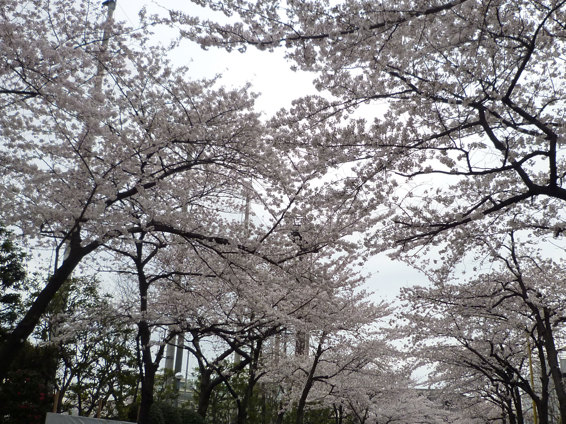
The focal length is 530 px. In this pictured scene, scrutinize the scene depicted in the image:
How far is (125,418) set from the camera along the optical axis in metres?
22.8

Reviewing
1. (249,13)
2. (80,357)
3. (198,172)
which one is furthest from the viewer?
(80,357)

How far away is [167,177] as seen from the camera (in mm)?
12478

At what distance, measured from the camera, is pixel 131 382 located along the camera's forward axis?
22.4 m

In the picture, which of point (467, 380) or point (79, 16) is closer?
point (79, 16)

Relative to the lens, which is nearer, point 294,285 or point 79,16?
point 79,16

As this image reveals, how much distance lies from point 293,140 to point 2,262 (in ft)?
41.4

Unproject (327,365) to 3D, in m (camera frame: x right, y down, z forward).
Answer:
(2.61, 8.90, 30.67)

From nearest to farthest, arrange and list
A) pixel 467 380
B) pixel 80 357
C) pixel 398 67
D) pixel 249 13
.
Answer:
pixel 249 13
pixel 398 67
pixel 80 357
pixel 467 380

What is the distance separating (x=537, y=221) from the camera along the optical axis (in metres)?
12.5

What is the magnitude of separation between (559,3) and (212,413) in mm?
32100

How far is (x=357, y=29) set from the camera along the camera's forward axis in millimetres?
6476

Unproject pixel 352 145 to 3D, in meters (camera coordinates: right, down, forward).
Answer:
(1.27, -1.21, 9.67)

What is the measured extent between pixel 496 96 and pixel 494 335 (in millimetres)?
16564

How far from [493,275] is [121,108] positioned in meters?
13.5

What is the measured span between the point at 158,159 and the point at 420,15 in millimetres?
6762

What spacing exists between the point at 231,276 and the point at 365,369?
23.5 meters

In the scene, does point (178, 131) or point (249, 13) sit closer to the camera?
point (249, 13)

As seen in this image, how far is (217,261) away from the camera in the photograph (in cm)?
1326

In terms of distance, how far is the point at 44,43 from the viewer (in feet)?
33.9

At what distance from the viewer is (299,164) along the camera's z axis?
1082 centimetres

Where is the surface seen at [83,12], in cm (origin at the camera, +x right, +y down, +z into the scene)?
(-393, -395, 1099)

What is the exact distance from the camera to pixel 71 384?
20669 millimetres
